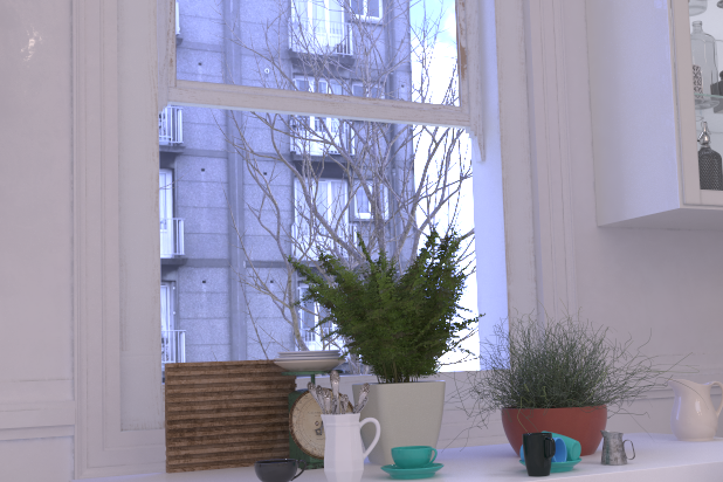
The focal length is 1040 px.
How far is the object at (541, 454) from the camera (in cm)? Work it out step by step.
Edges: (539, 432), (538, 476)
Actual size ≈ 8.1 cm
Size in pixels = √((539 - 538)² + (476 - 432)²) = 44 px
Depth = focal length × actual size / size in pixels = 1040 × 8.1 / 44 = 191.5 cm
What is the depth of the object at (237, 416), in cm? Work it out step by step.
Edges: (164, 416), (288, 416)
Actual size ≈ 27.7 cm
Size in pixels = 288 - 164 = 124 px
Depth = focal length × actual size / size in pixels = 1040 × 27.7 / 124 = 232.3 cm
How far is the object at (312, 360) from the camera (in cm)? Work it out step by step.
Edges: (273, 361), (342, 360)
Actual size ≈ 15.3 cm
Size in pixels = √((342 - 273)² + (361 - 360)²) = 69 px
Depth = focal length × actual size / size in pixels = 1040 × 15.3 / 69 = 230.6 cm
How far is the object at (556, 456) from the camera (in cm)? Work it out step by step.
Edges: (520, 449), (567, 449)
Actual size ≈ 9.0 cm
Size in pixels = 567 - 520 = 47 px
Depth = focal length × actual size / size in pixels = 1040 × 9.0 / 47 = 199.1 cm
